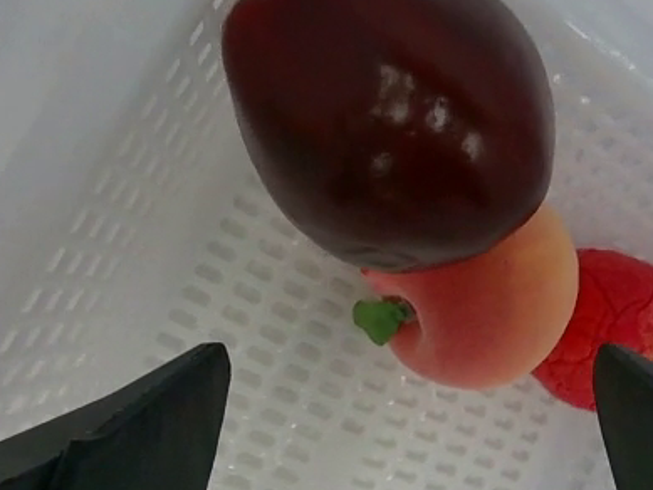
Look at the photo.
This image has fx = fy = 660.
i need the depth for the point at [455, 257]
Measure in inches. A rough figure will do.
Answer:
7 in.
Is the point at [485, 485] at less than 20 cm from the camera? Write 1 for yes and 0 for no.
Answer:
0
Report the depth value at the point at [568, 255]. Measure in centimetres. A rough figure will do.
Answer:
21 cm.
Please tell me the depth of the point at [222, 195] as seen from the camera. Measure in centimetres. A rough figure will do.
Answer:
25 cm.
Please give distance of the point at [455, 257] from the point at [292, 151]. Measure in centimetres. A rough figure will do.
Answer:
5 cm.
